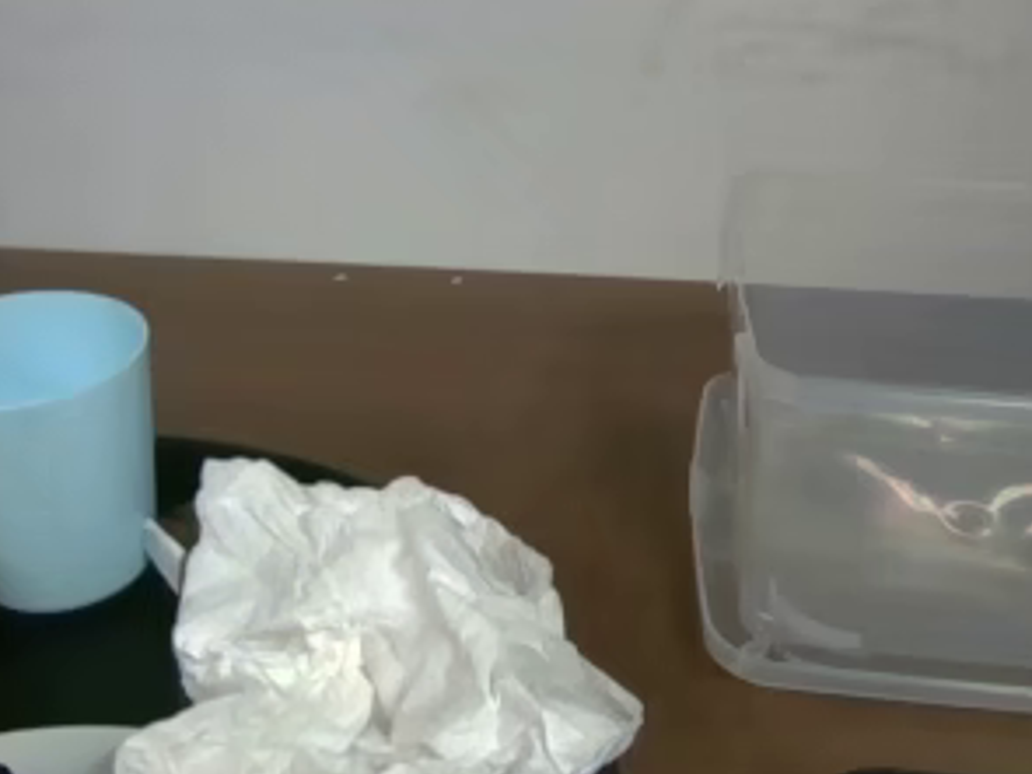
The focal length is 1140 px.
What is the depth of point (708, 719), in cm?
33.7
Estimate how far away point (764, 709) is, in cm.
34.2
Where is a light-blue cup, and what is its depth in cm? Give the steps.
Location: (12, 376)
Opposite edges: (9, 296), (22, 611)
Size in the image = √((22 - 9)² + (611 - 296)²) = 315 px
Real size ≈ 10.2 cm
Depth = focal length · real size / size in the image = 1140 · 10.2 / 315 = 36.9 cm
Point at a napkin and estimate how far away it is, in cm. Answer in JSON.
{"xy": [404, 723], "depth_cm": 27.0}
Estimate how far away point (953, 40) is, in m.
0.56
